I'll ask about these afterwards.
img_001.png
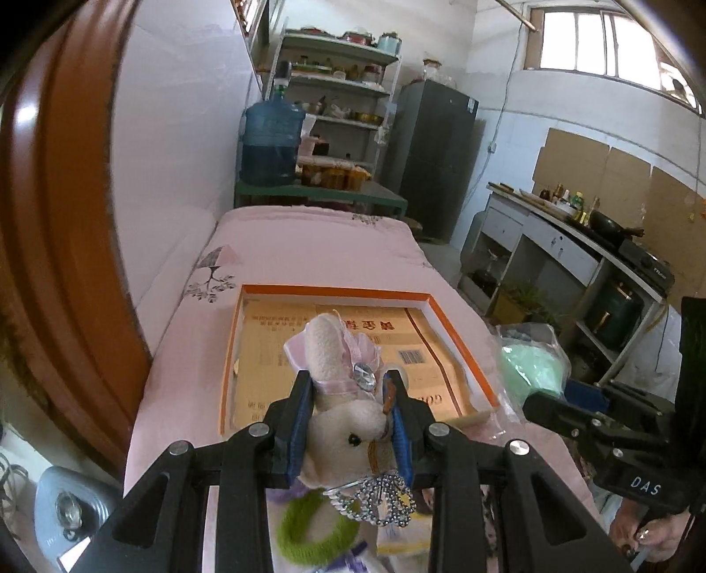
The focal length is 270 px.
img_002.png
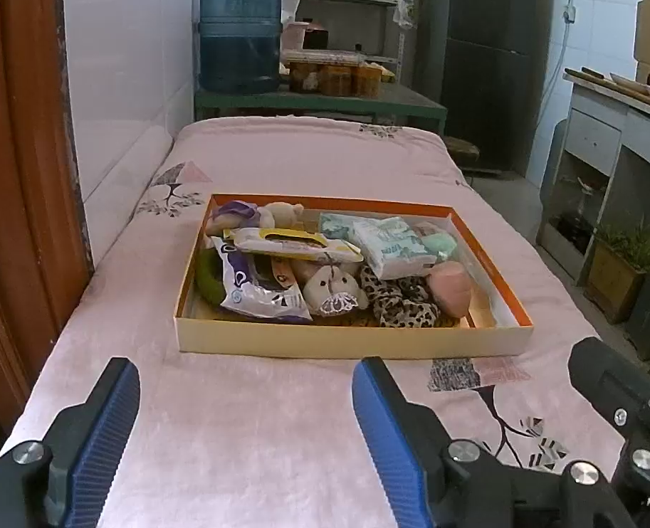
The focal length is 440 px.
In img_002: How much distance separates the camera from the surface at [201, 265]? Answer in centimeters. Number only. 38.5
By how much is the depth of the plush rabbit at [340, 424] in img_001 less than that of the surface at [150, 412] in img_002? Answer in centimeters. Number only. 16.7
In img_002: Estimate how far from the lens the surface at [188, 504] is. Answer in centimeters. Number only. 21.4
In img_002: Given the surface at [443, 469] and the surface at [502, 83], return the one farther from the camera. surface at [502, 83]
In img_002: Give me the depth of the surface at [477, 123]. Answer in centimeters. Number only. 235.3
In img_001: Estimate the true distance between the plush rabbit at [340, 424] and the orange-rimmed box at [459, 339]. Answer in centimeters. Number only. 30.6
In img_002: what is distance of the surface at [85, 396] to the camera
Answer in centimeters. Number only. 26.7
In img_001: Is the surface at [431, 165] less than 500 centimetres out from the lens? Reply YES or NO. YES.
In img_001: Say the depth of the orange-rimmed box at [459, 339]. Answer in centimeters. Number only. 36.0
